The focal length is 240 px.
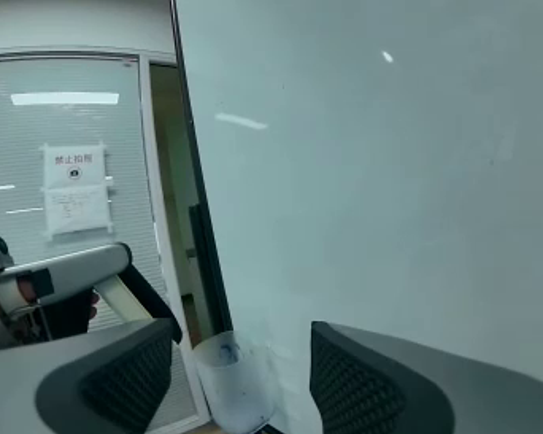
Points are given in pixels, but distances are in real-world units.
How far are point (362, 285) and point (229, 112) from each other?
0.21 meters

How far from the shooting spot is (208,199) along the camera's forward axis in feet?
0.99

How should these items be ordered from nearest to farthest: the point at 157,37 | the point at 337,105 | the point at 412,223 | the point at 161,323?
the point at 161,323
the point at 412,223
the point at 337,105
the point at 157,37

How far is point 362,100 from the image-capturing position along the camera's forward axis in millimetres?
147

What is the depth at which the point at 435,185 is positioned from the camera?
12.5 centimetres

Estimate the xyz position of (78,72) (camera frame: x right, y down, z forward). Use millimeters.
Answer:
(-1134, -880, 1032)

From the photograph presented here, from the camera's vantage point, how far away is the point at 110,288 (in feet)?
0.54

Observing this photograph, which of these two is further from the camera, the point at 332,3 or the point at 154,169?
the point at 154,169

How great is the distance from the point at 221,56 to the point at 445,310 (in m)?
0.32

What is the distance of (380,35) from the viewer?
0.422 feet

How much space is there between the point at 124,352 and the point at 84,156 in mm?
1390

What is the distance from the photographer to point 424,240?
133 mm

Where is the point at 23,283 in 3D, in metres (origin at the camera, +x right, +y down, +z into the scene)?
(-0.171, 0.049, 0.113)

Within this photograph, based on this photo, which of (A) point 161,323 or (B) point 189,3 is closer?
(A) point 161,323

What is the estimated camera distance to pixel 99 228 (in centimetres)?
103.9

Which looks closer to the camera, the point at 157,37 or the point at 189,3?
the point at 189,3

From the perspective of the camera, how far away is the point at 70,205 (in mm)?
956

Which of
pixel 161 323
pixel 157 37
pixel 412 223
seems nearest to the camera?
pixel 161 323

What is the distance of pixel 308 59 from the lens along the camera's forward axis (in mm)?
170

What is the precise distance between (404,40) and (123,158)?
4.579ft

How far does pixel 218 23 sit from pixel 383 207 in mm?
282

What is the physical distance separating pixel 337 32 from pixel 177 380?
158.0 cm

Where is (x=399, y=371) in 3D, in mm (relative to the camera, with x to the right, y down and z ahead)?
(36, 42, 57)
